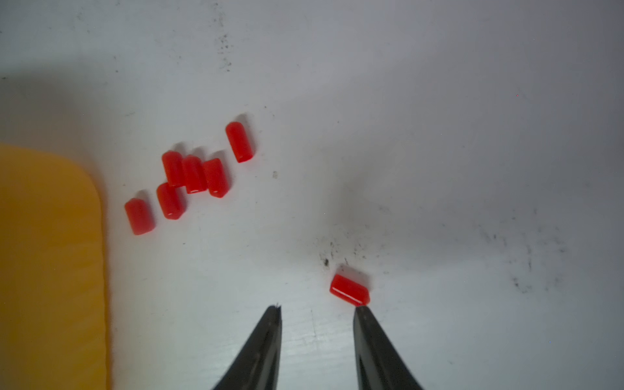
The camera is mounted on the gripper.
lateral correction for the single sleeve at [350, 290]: Right.
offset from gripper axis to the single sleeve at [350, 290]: 22 mm to the right, 22 mm down.
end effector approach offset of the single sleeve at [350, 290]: 33 mm.
